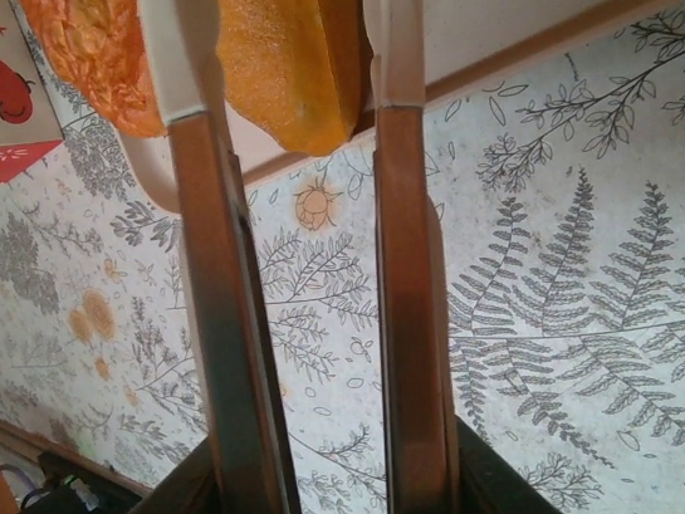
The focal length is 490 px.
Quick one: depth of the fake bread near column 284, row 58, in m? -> 0.142 m.
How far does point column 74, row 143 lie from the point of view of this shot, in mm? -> 302 mm.
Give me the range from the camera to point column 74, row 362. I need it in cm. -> 41.2 cm.
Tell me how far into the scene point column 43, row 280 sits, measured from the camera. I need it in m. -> 0.396 m.
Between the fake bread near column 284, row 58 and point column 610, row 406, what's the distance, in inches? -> 5.9 in.
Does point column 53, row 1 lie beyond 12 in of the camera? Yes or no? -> No.
